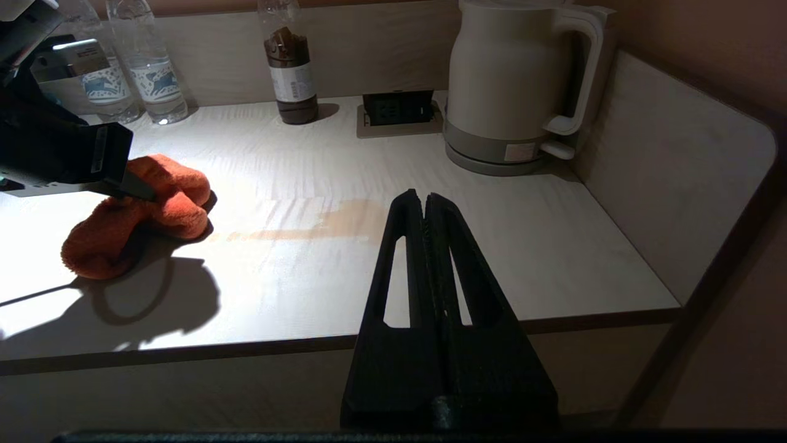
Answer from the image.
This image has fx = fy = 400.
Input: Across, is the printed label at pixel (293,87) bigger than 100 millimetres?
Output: no
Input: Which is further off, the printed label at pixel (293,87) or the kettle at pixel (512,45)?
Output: The printed label.
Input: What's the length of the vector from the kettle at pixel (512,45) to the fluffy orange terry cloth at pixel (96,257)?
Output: Close to 44.1 centimetres.
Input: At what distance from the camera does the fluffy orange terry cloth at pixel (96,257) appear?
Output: Its depth is about 35.3 centimetres.
